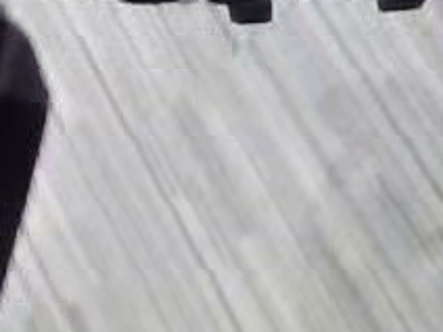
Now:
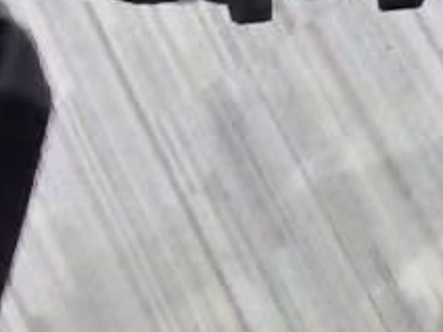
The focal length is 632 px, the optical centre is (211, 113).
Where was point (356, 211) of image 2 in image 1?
[303, 203]
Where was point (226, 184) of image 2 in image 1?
[201, 186]
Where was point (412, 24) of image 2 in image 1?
[330, 42]
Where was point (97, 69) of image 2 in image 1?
[95, 98]
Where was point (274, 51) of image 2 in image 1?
[226, 73]
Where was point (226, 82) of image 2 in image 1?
[193, 101]
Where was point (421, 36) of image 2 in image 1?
[337, 52]
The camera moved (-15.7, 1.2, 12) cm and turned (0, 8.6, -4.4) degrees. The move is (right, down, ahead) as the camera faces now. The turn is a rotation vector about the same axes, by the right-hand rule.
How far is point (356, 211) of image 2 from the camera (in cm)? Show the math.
Match in image 1: (303, 203)
Lens distortion: small
Without the rotation = (303, 203) rotated by (0, -8.6, 4.4) degrees = (201, 205)
Parallax in x = 201 - 356 = -155 px
Pixels from centre = 201 - 211 = -10 px
Depth = (focal length × move right - pixels from centre × move ahead) / parallax = (632 × (-15.7) - (-10) × 12) / (-155) = (-9922.4 - (-120)) / (-155) = -9802.4 / (-155) = 63.2 cm
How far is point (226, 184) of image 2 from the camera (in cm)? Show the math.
Match in image 1: (201, 186)
Lens distortion: small
Without the rotation = (201, 186) rotated by (0, -8.6, 4.4) degrees = (100, 182)
Parallax in x = 100 - 226 = -126 px
Pixels from centre = 100 - 211 = -111 px
Depth = (focal length × move right - pixels from centre × move ahead) / parallax = (632 × (-15.7) - (-111) × 12) / (-126) = (-9922.4 - (-1332)) / (-126) = -8590.4 / (-126) = 68.2 cm
